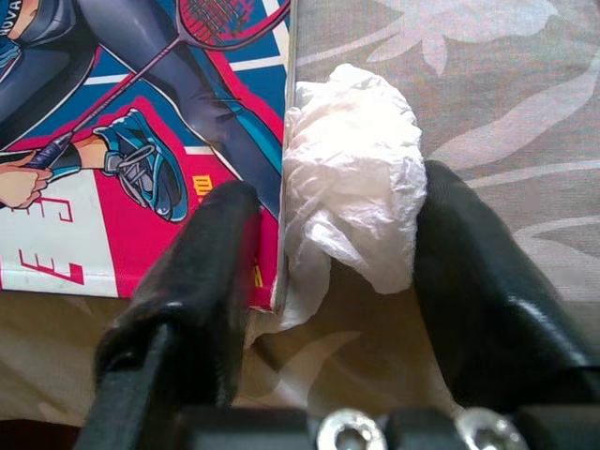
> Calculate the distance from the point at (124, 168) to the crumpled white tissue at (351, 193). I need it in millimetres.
approx. 79 millimetres
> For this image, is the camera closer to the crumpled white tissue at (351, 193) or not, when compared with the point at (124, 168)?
yes
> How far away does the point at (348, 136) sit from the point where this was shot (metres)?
approx. 0.092 metres
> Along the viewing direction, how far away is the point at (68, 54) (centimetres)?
approx. 13.3 centimetres
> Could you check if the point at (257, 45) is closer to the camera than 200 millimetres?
yes
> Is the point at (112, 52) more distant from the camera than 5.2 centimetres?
yes
